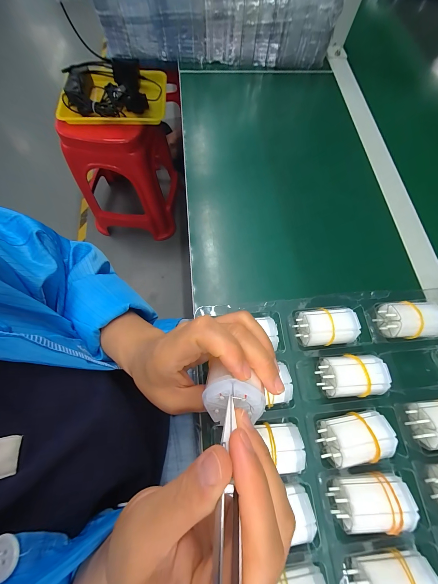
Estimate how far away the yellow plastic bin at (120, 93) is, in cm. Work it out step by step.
Edge pixels: (60, 94), (166, 94)
Real span ≈ 27.5 cm
Span in the image = 166 - 60 = 106 px
Focal length ≈ 230 px
Depth = focal length · real span / span in the image = 230 · 27.5 / 106 = 59.7 cm
